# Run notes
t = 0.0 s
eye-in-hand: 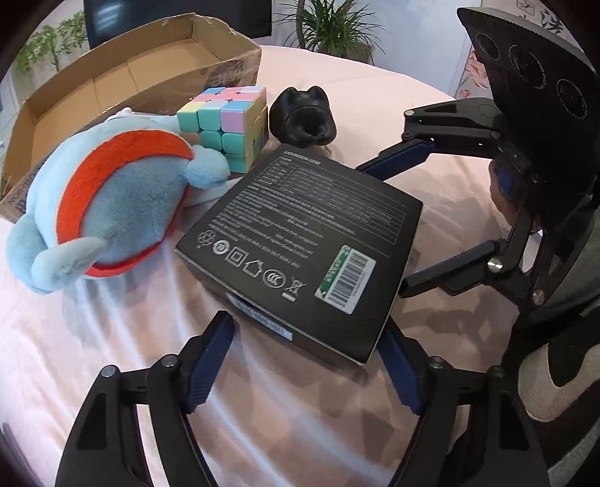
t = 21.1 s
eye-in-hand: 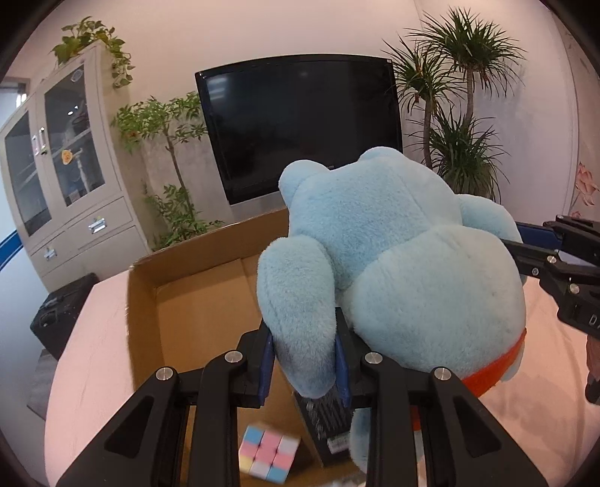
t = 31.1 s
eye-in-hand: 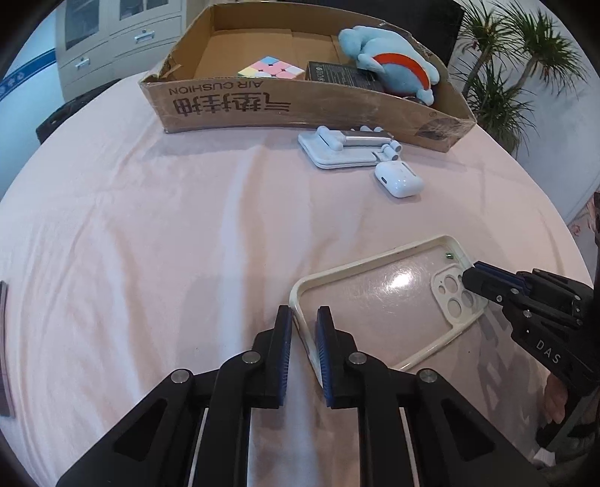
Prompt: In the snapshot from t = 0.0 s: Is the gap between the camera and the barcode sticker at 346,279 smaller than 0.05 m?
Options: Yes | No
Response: No

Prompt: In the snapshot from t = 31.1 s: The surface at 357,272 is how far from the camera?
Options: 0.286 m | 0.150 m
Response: 0.150 m

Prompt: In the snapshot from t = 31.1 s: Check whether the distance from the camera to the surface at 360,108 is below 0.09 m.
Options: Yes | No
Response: No

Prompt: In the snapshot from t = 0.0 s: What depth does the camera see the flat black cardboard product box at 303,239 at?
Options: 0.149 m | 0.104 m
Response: 0.104 m

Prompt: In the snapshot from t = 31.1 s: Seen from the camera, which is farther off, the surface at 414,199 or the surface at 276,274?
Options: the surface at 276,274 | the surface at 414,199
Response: the surface at 414,199

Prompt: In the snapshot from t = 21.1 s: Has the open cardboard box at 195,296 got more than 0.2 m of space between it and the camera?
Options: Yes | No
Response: Yes

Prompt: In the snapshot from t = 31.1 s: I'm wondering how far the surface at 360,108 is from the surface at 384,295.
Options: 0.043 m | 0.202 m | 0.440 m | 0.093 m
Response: 0.202 m

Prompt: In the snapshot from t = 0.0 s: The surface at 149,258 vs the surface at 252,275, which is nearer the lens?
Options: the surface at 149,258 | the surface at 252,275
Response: the surface at 252,275

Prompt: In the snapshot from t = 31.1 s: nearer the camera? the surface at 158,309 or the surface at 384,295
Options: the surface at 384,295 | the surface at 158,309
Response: the surface at 158,309

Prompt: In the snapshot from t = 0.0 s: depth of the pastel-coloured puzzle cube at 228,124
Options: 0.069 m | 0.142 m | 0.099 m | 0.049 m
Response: 0.142 m

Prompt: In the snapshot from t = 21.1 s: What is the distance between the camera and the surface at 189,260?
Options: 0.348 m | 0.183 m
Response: 0.348 m

